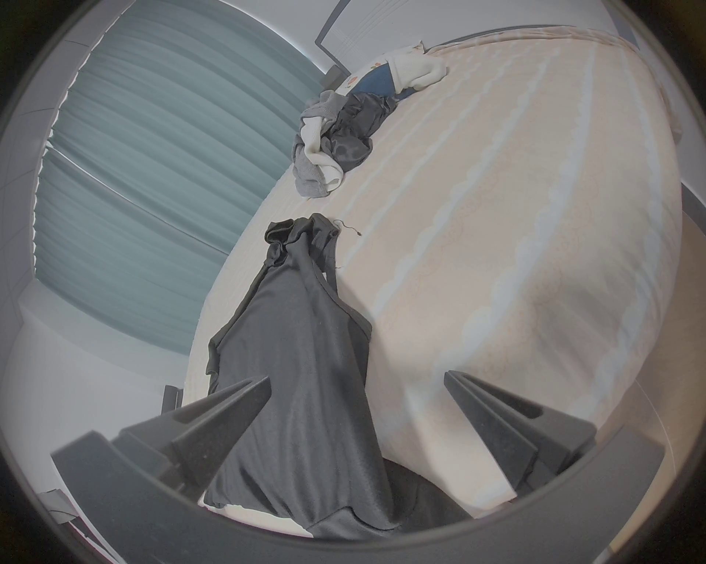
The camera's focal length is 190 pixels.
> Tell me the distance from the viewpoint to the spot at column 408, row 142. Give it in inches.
about 9.4 in
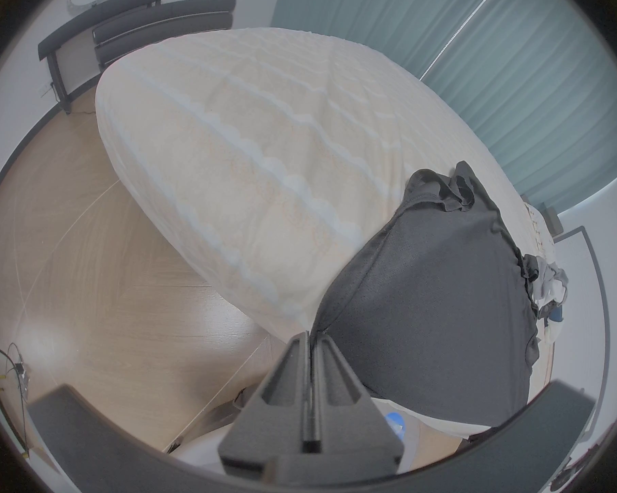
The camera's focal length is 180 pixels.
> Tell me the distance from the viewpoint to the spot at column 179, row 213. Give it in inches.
about 5.0 in
